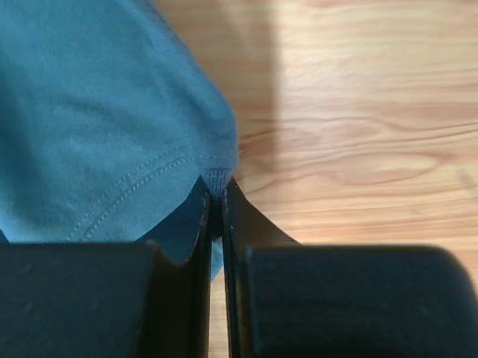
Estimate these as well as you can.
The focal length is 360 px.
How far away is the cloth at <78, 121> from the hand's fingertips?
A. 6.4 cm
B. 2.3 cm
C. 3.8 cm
A.
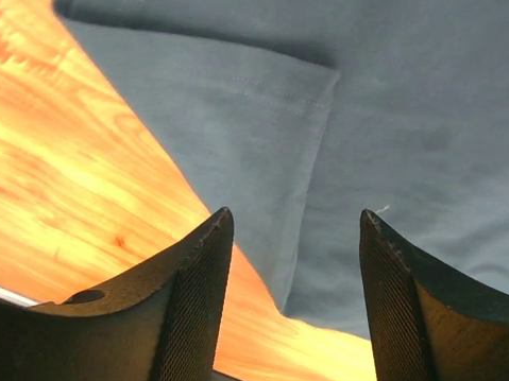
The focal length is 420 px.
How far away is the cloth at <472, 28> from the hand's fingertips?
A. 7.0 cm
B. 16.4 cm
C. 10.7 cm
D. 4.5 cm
C.
